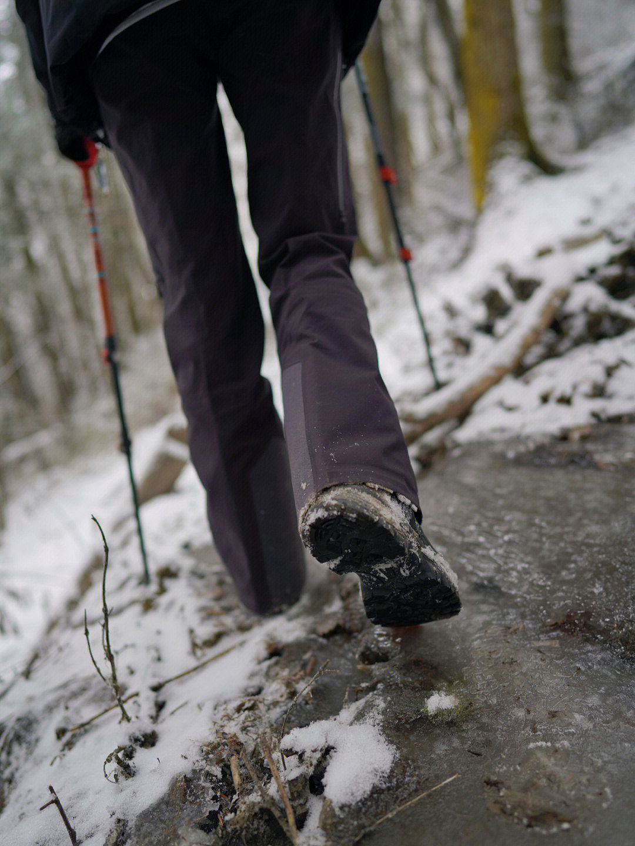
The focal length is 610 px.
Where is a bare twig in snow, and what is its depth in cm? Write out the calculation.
Pixel: (106, 634)
Edge pixels: (92, 515), (121, 718)
Apparent span = sqrt((121 - 92)**2 + (718 - 515)**2) = 205 px
True span ~ 25.4 cm
Depth = focal length * true span / apparent span = 610 * 25.4 / 205 = 75.6 cm
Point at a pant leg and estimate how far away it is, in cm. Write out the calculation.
Pixel: (203, 290)
Edge pixels: (148, 19), (271, 607)
Apparent span = sqrt((271 - 148)**2 + (607 - 19)**2) = 601 px
True span ~ 84.3 cm
Depth = focal length * true span / apparent span = 610 * 84.3 / 601 = 85.6 cm
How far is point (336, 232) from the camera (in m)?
0.831
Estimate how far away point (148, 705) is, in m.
0.806
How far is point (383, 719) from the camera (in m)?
0.681
